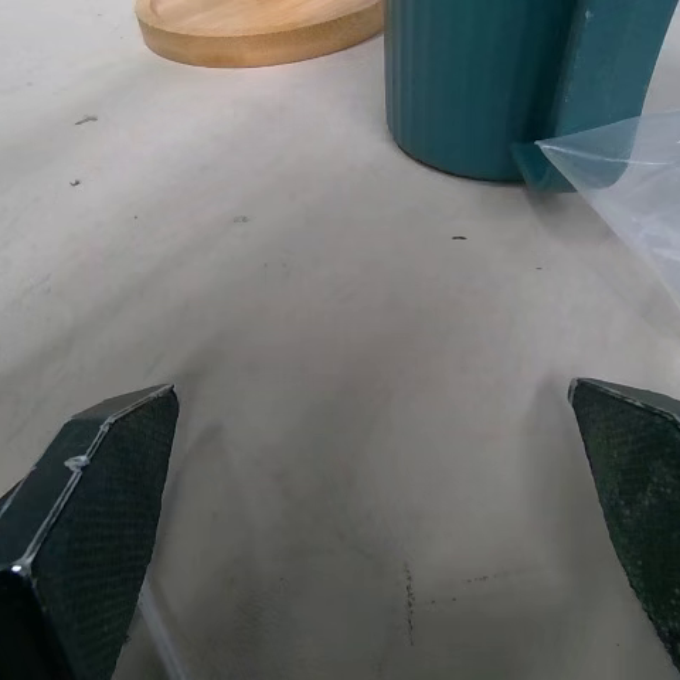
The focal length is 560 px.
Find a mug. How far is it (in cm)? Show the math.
Location: (495, 85)
Endpoints: (386, 94), (645, 94)
Size in the image = 645 - 386 = 259 px
Physical size ≈ 6.8 cm
Depth = focal length * physical size / size in the image = 560 * 6.8 / 259 = 14.7 cm
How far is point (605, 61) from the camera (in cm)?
12.1
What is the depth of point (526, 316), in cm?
12.4
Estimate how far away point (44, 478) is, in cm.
6.6
